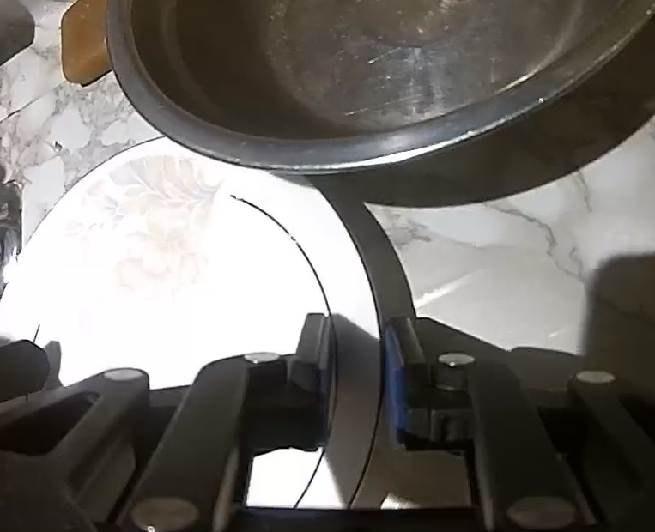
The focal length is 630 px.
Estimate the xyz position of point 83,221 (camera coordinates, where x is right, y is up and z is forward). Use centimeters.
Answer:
(-8.3, 1.3, 20.6)

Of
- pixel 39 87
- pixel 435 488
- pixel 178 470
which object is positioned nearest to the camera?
pixel 178 470

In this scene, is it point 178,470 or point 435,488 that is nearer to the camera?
point 178,470

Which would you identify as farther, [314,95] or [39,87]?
[39,87]

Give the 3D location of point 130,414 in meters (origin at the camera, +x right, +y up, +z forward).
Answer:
(-0.027, -0.021, 0.084)

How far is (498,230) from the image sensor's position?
0.18 metres

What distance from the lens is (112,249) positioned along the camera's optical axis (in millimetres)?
201

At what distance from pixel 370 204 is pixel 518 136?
0.05 meters

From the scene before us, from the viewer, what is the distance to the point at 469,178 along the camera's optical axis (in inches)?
7.37

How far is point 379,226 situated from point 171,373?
0.254 feet

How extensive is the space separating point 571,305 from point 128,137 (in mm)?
184

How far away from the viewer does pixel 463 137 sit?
0.432 ft

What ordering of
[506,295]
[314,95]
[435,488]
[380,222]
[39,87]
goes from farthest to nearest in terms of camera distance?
1. [39,87]
2. [314,95]
3. [380,222]
4. [506,295]
5. [435,488]

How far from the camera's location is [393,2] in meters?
0.22

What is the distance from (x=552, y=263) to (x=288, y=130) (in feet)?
0.28

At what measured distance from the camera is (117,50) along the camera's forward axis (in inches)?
7.31

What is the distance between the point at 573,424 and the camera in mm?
83

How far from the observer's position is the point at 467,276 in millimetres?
180

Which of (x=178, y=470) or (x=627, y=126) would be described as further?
(x=627, y=126)

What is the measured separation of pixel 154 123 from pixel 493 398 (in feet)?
0.40

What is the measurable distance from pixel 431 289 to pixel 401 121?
0.06 meters

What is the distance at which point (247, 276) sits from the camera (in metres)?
0.18

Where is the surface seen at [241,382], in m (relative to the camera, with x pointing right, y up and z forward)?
(-0.013, -0.018, 0.095)
